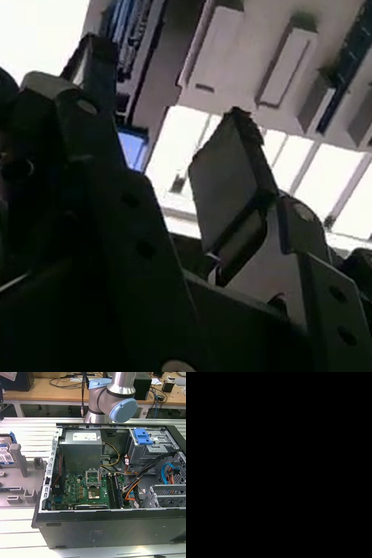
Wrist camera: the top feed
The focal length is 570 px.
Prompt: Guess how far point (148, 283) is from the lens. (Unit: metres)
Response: about 0.076 m

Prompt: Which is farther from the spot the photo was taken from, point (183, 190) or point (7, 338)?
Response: point (183, 190)

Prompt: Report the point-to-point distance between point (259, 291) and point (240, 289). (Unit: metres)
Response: about 0.008 m

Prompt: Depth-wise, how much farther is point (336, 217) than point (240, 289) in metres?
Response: about 0.328 m

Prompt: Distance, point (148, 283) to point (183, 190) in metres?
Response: about 0.348 m

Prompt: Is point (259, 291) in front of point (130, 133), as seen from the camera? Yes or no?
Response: yes

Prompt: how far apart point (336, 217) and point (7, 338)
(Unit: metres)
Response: about 0.400 m

